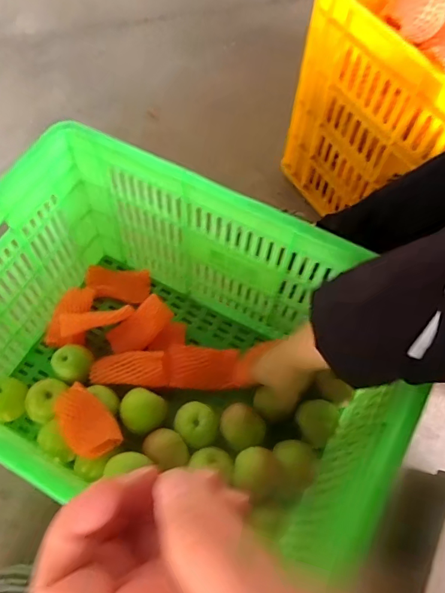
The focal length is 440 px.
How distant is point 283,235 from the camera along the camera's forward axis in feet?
1.717

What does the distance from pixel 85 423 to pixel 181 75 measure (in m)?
0.871

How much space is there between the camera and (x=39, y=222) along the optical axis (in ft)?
1.962

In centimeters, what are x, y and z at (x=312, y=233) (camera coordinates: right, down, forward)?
(9.7, -6.6, 51.0)

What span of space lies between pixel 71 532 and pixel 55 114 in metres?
0.988

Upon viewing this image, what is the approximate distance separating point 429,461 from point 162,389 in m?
0.417

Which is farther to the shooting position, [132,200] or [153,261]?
[153,261]

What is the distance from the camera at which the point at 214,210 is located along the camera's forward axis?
54.7cm

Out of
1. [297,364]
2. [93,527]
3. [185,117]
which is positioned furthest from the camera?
[185,117]

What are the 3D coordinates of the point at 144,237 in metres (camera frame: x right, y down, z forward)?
(-0.122, -0.086, 0.686)

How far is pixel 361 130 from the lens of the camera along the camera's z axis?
690 mm

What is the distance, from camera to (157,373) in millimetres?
644

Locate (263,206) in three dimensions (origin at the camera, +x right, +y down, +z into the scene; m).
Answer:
(0.044, -0.097, 0.520)

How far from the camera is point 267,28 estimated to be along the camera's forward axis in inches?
45.82

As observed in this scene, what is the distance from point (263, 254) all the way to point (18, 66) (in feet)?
2.843

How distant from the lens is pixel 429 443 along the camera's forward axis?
2.201 feet

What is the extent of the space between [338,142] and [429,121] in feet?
0.537

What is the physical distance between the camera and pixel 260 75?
107.1 cm

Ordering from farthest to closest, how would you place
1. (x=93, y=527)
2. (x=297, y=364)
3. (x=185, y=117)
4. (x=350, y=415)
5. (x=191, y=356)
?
(x=185, y=117) → (x=191, y=356) → (x=350, y=415) → (x=297, y=364) → (x=93, y=527)

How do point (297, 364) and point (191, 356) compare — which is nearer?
point (297, 364)

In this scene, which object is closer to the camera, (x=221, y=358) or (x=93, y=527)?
(x=93, y=527)

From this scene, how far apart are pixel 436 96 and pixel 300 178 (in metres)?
0.322

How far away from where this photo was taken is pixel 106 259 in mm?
780
